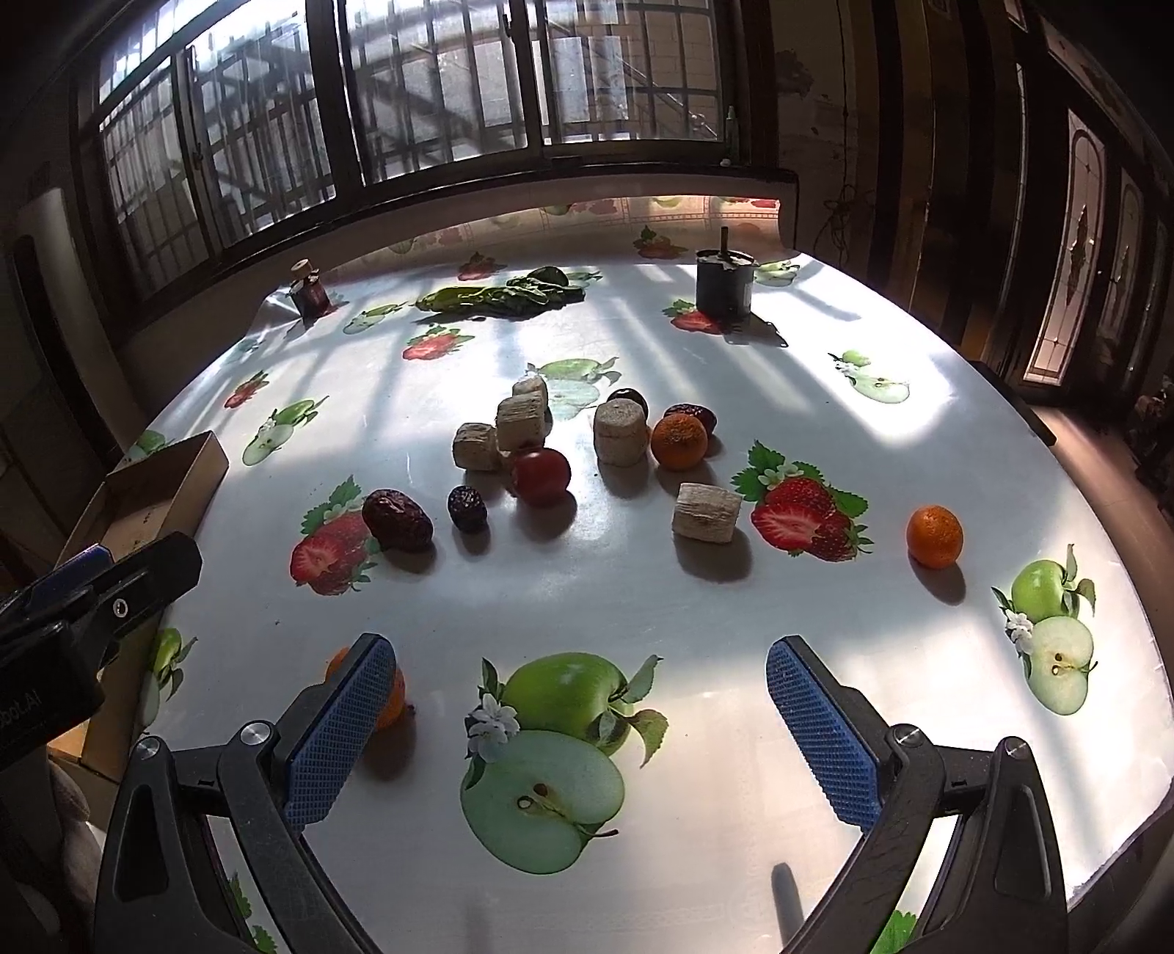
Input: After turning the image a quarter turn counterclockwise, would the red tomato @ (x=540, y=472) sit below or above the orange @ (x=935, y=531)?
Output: below
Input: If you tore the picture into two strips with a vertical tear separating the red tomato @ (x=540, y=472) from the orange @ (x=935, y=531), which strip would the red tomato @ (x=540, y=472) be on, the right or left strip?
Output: left
